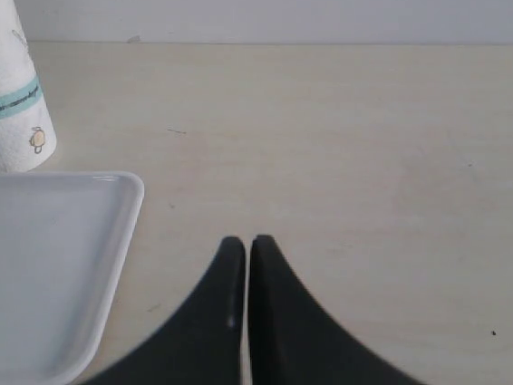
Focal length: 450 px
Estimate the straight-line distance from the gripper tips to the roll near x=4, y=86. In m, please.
The gap is 0.344 metres.

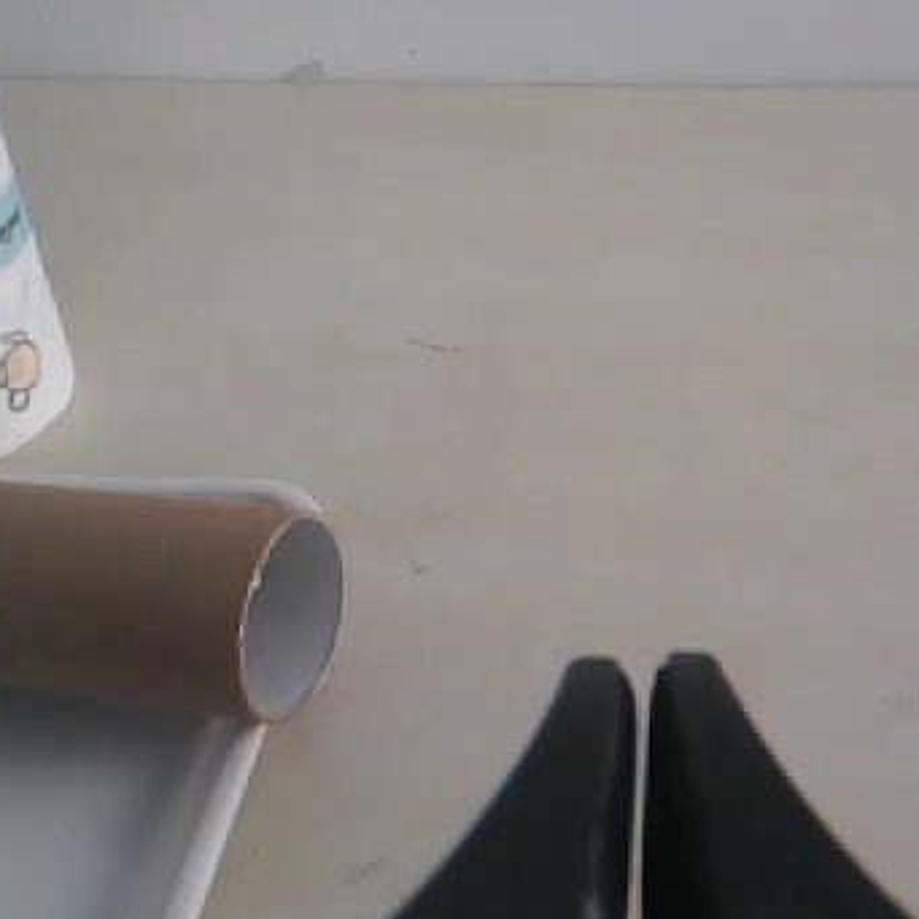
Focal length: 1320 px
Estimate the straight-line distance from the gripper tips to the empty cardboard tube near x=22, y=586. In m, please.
The gap is 0.236 metres.

